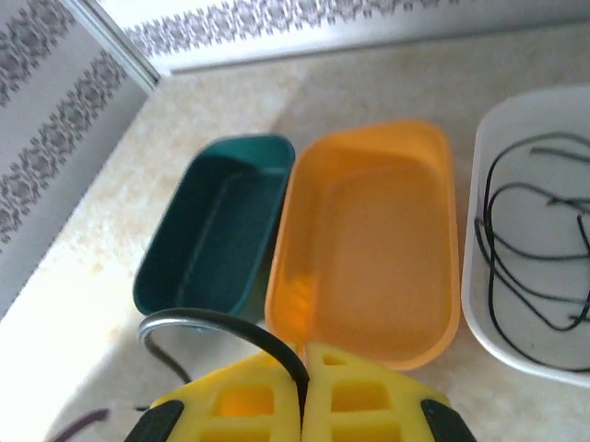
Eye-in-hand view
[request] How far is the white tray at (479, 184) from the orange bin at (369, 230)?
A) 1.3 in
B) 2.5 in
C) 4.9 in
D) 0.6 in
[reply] C
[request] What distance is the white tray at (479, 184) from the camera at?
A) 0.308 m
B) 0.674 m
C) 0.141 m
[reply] A
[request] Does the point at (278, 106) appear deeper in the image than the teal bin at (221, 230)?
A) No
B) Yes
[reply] B
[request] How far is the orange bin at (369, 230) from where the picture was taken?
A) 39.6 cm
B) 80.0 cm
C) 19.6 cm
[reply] A
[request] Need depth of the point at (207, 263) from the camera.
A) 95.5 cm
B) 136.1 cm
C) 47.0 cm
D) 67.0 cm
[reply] C
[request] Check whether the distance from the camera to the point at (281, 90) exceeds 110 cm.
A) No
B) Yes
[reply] A
